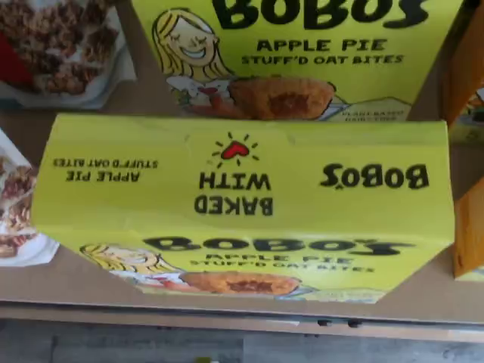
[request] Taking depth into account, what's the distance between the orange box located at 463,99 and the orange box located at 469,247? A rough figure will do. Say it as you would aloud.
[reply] four inches
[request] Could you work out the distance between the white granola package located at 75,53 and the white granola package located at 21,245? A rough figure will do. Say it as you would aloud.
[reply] five inches
